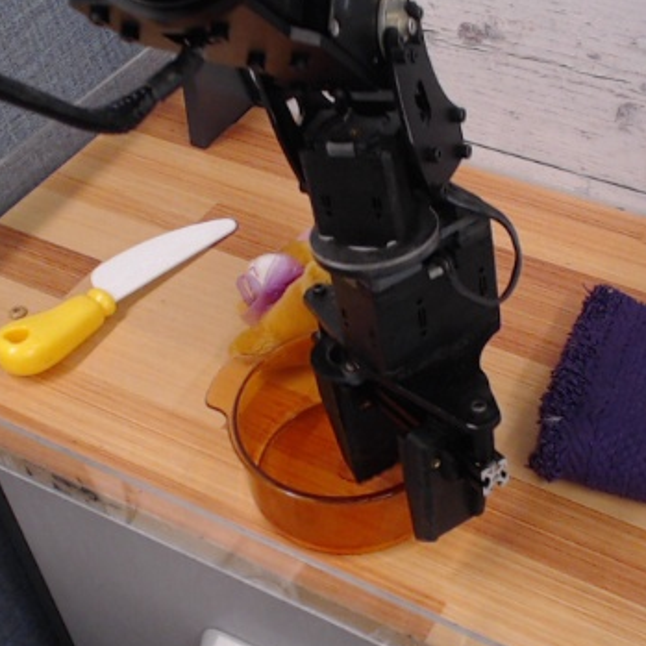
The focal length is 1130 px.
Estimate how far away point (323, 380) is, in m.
0.394
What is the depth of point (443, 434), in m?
0.351
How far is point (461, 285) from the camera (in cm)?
35.5
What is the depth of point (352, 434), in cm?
40.5
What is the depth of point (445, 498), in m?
0.378
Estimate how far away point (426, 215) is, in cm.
34.4
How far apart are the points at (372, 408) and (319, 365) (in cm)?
2.8
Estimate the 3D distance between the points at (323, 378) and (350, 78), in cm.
13.4
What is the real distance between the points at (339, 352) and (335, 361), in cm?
0.4
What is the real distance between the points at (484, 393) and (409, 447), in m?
0.031
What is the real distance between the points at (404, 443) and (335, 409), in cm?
4.7
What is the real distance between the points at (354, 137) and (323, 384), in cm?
10.8
